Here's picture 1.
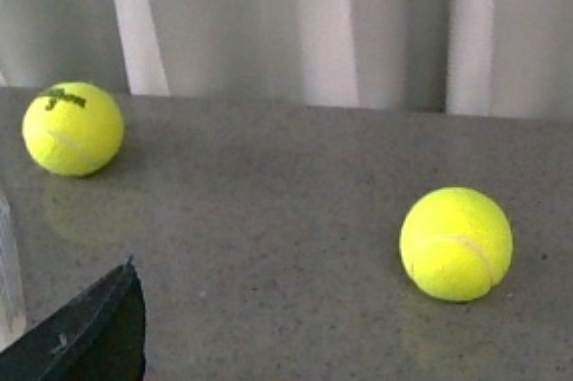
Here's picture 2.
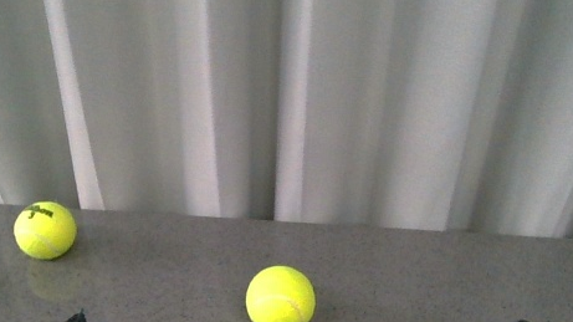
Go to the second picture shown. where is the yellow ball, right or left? Left
